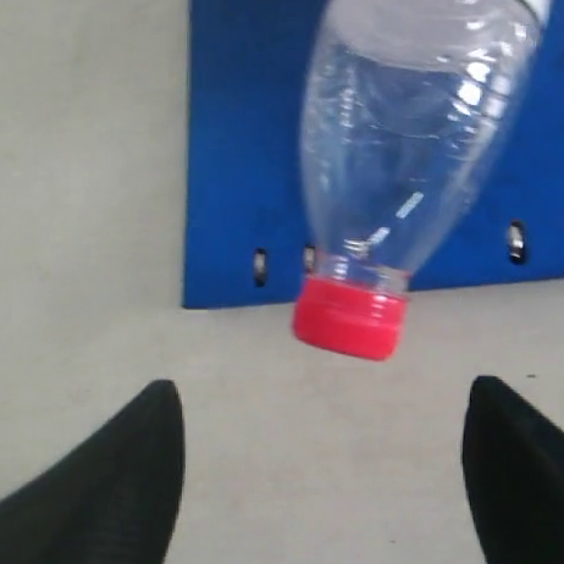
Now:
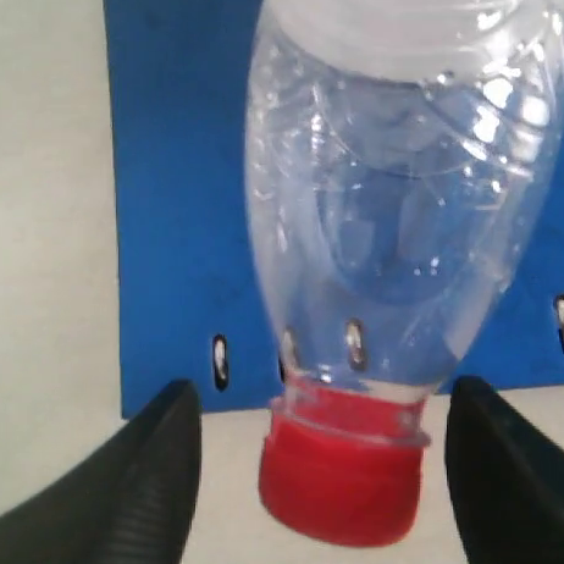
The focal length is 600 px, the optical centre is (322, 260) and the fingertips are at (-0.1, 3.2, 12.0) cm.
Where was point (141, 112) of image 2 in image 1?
[213, 87]
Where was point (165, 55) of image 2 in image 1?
[237, 41]
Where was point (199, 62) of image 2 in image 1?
[263, 47]
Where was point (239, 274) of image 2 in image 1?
[280, 205]
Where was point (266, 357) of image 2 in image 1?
[295, 265]
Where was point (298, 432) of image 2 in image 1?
[324, 287]
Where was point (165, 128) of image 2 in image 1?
[234, 96]
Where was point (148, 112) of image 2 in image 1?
[221, 84]
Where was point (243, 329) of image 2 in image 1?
[279, 244]
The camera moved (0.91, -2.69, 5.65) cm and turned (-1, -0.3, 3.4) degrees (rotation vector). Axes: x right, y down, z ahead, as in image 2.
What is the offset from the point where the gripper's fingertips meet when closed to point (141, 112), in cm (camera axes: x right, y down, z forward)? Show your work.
Same point in image 1: (213, 87)
Lens distortion: small
Corrected for the turn = (213, 87) rotated by (1, 0.3, -3.4) degrees = (205, 83)
Shift in x = 205 − 141 = 64 px
Pixels from centre = 205 − 322 = -117 px
Depth = (focal length × move right − pixels from centre × move ahead) ÷ shift = (600 × 0.91 − (-117) × 5.65) ÷ 64 = (546 − (-661.05)) ÷ 64 = 1207.05 ÷ 64 = 18.9 cm
Right of the camera = (x − centre x) × depth ÷ focal length = (141 − 322) × 18.9 ÷ 600 = -5.7 cm
Down from the camera = (y − centre y) × depth ÷ focal length = (112 − 260) × 18.9 ÷ 600 = -4.7 cm
Offset = (right, down, depth) − fingertips = (-5.7, -4.7, 18.9) − (-0.1, 3.2, 12.0) = (-5.6, -7.9, 6.9) cm
Between the fingers? no
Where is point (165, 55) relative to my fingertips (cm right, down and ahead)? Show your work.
Same point in image 1: (237, 41)
Lens distortion: small
Corrected for the turn = (237, 41) rotated by (1, 0.3, -3.4) degrees = (226, 35)
Shift in x = 226 − 165 = 61 px
Pixels from centre = 226 − 322 = -96 px
Depth = (focal length × move right − pixels from centre × move ahead) ÷ shift = (600 × 0.91 − (-96) × 5.65) ÷ 61 = (546 − (-542.4)) ÷ 61 = 1088.4 ÷ 61 = 17.8 cm
Right of the camera = (x − centre x) × depth ÷ focal length = (165 − 322) × 17.8 ÷ 600 = -4.7 cm
Down from the camera = (y − centre y) × depth ÷ focal length = (55 − 260) × 17.8 ÷ 600 = -6.1 cm
Offset = (right, down, depth) − fingertips = (-4.7, -6.1, 17.8) − (-0.1, 3.2, 12.0) = (-4.6, -9.3, 5.8) cm
Between the fingers? no
